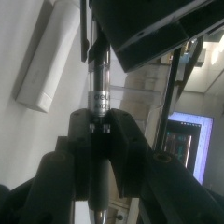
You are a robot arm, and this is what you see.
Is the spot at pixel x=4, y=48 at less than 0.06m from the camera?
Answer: No
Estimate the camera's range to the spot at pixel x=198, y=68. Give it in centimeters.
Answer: 337.6
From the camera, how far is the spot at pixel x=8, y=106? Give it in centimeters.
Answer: 13.4
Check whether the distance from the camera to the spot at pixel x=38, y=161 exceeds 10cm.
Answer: Yes
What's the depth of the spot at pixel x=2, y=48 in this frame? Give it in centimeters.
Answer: 11.8
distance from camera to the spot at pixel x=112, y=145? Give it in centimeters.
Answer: 8.7
